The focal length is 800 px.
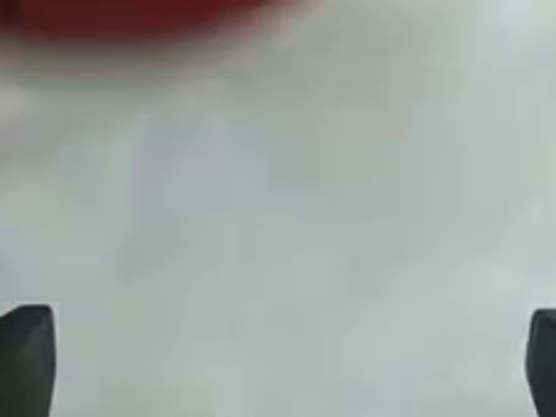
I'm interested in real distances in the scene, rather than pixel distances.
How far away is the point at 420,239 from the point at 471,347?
40mm

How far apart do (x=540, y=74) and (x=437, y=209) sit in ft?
0.133

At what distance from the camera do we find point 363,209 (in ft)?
0.661

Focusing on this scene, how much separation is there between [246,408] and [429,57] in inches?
4.24

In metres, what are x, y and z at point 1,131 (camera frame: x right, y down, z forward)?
(-0.063, -0.018, 0.177)

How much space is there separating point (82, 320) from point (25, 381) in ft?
0.374

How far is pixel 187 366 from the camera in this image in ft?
0.702

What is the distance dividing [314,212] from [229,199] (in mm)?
22

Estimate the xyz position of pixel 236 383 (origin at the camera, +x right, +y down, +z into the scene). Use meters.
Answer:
(-0.012, 0.048, 0.219)

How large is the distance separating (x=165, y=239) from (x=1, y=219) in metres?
0.040

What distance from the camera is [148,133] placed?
0.183 meters

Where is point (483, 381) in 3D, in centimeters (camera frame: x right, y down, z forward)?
(5.8, 5.0, 23.3)

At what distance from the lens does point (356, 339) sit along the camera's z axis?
219 millimetres

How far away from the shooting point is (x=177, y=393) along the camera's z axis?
21.8 centimetres

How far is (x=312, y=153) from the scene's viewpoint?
0.192m

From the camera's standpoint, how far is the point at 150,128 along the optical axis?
0.183 meters

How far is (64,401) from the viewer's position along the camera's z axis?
213 millimetres

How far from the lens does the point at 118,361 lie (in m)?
0.210
